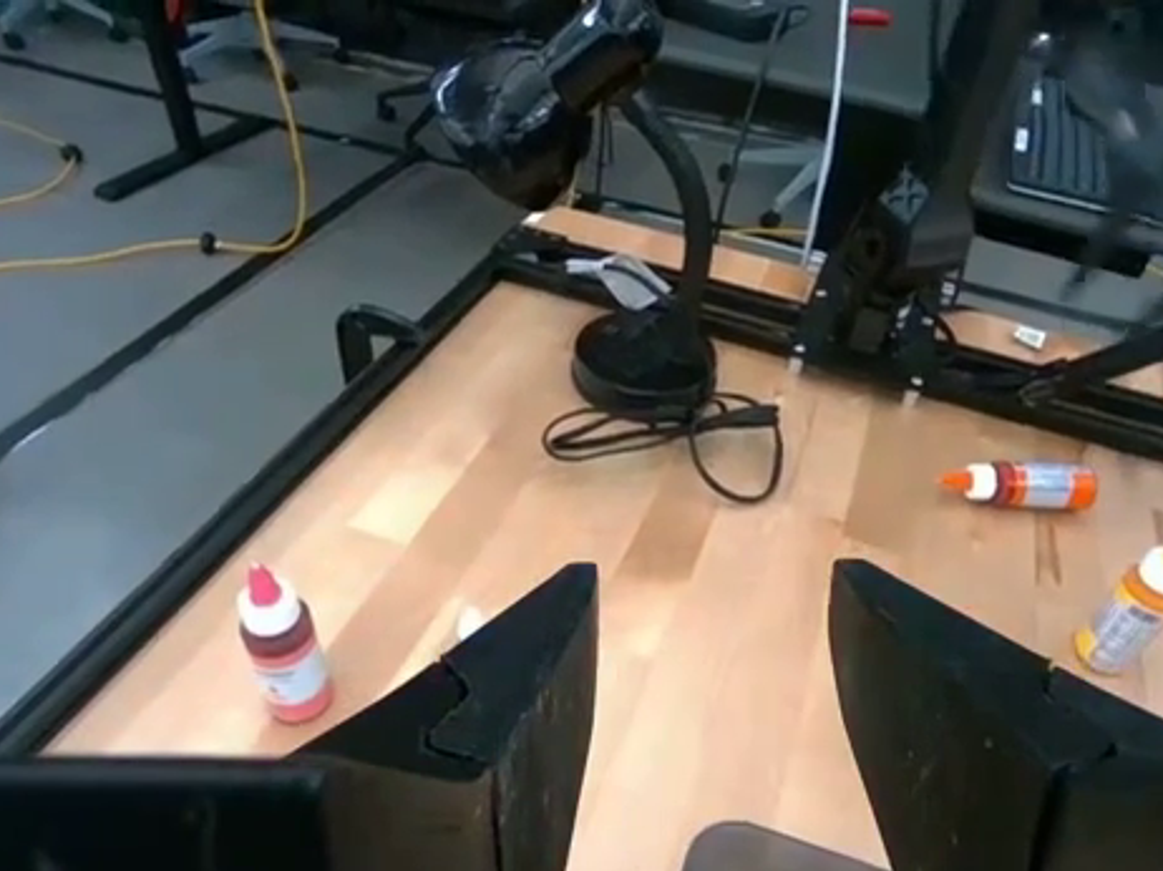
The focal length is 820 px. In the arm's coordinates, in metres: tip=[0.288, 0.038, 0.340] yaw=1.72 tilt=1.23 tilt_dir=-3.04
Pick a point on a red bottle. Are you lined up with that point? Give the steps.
Red bottle: at (278, 625)
Going straight down, the gripper lands: below the picture
Offset right in the picture ≈ -0.156 m
Offset up in the picture ≈ 0.190 m
Picture right, in the arm's axes = (cos(yaw), sin(yaw)) = (cos(1.72), sin(1.72)) = (-0.149, 0.989)
Picture up, in the arm's axes = (-sin(yaw), cos(yaw)) = (-0.989, -0.149)
Move = offset right × picture right + offset up × picture up = -0.156 × (-0.149, 0.989) + 0.190 × (-0.989, -0.149) = (-0.165, -0.183) m
Target = tip + move = (0.288, 0.038) + (-0.165, -0.183) = (0.123, -0.145) m
Distance to move = √((-0.165)² + (-0.183)²) = 0.246 m
Lined up (within 0.02 m)? 0.246 ≥ 0.02, so no
